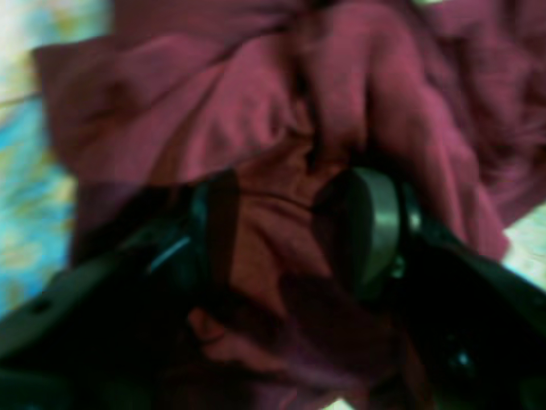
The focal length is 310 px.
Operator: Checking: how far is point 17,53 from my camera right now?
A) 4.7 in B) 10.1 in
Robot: A)
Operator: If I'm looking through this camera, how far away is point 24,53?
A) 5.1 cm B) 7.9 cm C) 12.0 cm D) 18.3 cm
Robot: C)
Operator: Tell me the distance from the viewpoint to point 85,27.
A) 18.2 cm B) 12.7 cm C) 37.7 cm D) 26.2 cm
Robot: B)
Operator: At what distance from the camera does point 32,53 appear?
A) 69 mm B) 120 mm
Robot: B)
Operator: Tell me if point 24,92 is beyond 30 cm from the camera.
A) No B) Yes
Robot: A)
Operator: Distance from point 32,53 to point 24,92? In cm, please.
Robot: 1.5 cm
